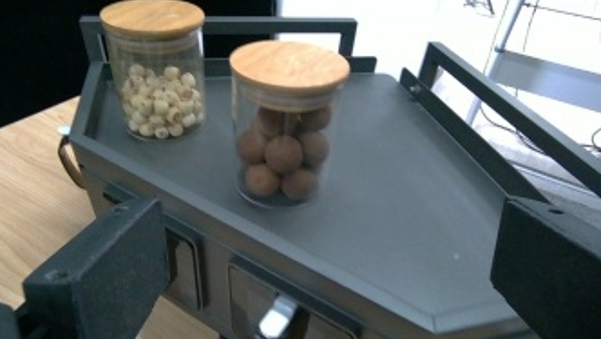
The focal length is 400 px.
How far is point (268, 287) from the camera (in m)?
0.21
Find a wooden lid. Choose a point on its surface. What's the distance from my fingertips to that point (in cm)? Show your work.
Where the fingertips would meet: pixel (326, 216), depth ≈ 11.2 cm
Wooden lid: pixel (154, 19), depth ≈ 24.3 cm
Forward = object depth − fingertip depth = 24.3 − 11.2 = 13.1 cm
Right of the fingertips ≈ -9.5 cm
Down from the fingertips ≈ -11.4 cm
Total distance = √(forward² + right² + down²) = √(13.1² + (-9.5)² + (-11.4)²) = 19.8 cm
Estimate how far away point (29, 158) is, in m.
0.44
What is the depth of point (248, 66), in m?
0.20
